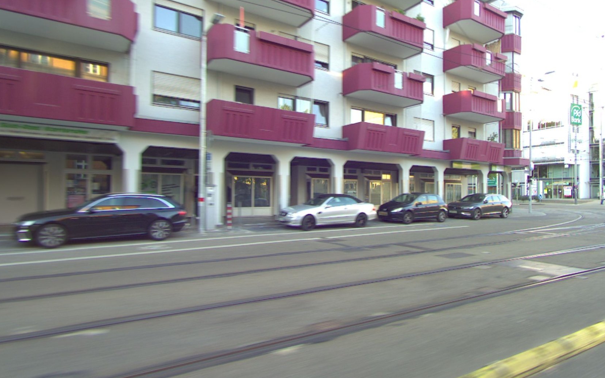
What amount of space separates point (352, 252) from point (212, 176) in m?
8.23

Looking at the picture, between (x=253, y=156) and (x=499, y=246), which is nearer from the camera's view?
(x=499, y=246)

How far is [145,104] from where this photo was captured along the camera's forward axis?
44.3 feet

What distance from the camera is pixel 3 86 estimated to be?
10276mm

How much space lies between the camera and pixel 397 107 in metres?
20.8

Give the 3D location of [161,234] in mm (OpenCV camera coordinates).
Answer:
(-4490, 1409, 11613)

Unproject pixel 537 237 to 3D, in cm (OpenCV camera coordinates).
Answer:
(753, 150, 1150)

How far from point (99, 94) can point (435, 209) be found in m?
16.0

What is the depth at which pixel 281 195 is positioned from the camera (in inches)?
658

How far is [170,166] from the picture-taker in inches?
705

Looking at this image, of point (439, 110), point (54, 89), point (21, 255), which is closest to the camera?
point (21, 255)

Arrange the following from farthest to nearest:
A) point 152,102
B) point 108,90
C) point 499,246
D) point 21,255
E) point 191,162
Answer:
1. point 191,162
2. point 152,102
3. point 108,90
4. point 499,246
5. point 21,255

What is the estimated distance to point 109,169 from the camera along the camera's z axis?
1644 centimetres

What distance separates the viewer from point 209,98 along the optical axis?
1343 cm

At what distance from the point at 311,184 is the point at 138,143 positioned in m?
11.1

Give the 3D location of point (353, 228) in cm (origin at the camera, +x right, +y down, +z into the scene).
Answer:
(207, 153, 1470)

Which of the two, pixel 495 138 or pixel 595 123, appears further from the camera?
pixel 595 123

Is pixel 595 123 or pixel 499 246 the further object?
pixel 595 123

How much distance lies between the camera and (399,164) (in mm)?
21015

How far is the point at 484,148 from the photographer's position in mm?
23318

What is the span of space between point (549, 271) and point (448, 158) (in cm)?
1765

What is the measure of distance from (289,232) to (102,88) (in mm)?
7680

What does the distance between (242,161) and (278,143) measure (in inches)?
164
